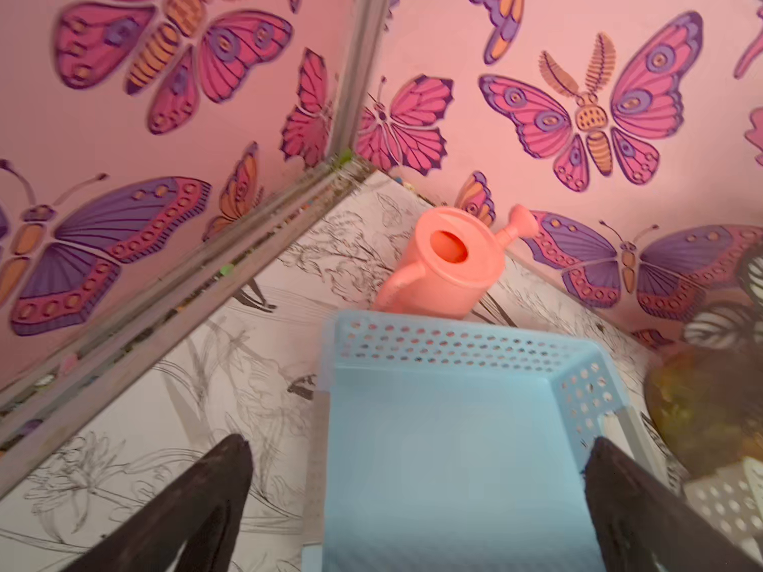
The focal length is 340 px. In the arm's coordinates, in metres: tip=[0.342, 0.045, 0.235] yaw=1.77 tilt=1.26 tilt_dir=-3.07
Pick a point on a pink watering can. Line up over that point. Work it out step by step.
Pink watering can: at (448, 265)
Going straight down, the gripper lands at: (327, 532)
Error right in the image: about 0.068 m
Error up in the image: about 0.179 m
Image right, in the arm's axes = (cos(yaw), sin(yaw)) = (cos(1.77), sin(1.77)) = (-0.198, 0.980)
Image up, in the arm's axes = (-sin(yaw), cos(yaw)) = (-0.980, -0.198)
Move = error right * image right + error up * image up = 0.068 * (-0.198, 0.980) + 0.179 * (-0.980, -0.198) = (-0.189, 0.031) m
Goal = tip + move = (0.342, 0.045) + (-0.189, 0.031) = (0.153, 0.076) m
Distance to move = sqrt((-0.189)^2 + 0.031^2) = 0.192 m
Lined up already (within 0.02 m)? 0.192 >= 0.02, so no
